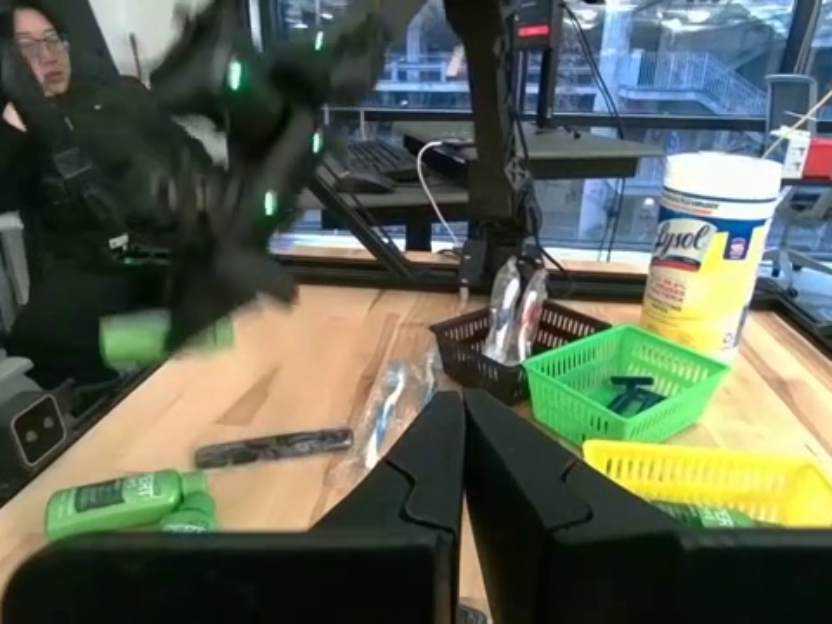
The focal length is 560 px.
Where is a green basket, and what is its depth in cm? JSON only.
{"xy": [605, 352], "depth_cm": 56.3}
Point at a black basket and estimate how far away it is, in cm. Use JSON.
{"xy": [567, 326], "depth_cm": 61.5}
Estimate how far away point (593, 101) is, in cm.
341.4
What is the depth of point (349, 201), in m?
0.833
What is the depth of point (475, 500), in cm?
8.7
